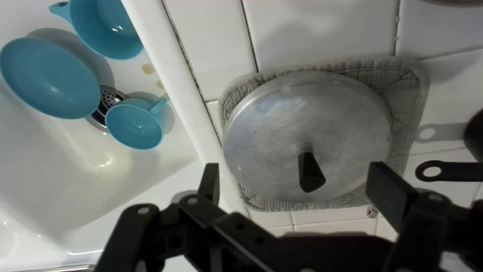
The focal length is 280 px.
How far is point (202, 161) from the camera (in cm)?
31.3
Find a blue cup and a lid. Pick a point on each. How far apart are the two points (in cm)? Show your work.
Blue cup: at (134, 118), depth: about 49.1 cm
Lid: at (312, 115), depth: about 22.5 cm
Gap across the image: about 24.9 cm
Depth gap = 49.1 - 22.5 = 26.6 cm
Distance = sqrt(gap across the image^2 + depth gap^2) = sqrt(24.9^2 + 26.6^2) = 36.4 cm
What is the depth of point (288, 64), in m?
0.232
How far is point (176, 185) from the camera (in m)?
0.522
